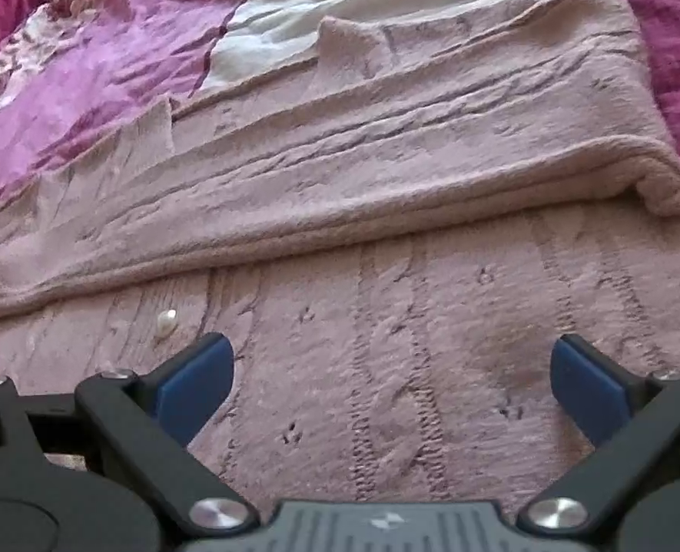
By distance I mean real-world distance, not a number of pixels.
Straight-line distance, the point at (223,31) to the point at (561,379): 51.5 cm.
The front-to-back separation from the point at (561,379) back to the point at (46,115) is 44.5 cm.
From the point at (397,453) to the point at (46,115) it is 57.7 cm.
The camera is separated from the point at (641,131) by 19.3 cm.
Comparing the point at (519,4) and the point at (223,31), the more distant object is the point at (223,31).
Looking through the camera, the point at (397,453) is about 16.7 cm away.
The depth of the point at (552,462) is 14.6 cm.
